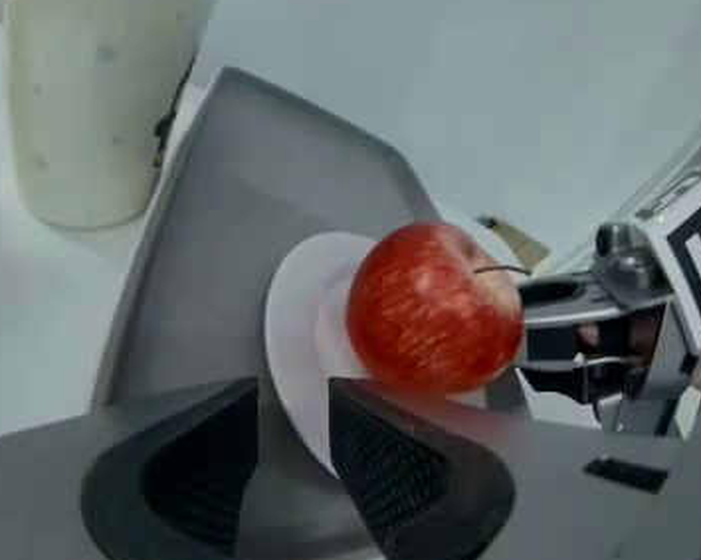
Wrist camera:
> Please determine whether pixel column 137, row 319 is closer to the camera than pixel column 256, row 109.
yes
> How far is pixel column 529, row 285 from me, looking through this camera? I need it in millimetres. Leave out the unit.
196
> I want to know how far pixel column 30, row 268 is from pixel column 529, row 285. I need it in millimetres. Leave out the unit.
283
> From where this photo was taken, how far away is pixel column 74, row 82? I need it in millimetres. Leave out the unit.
58
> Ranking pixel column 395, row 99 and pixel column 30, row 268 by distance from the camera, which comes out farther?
pixel column 395, row 99
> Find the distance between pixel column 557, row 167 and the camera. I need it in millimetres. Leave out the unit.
736
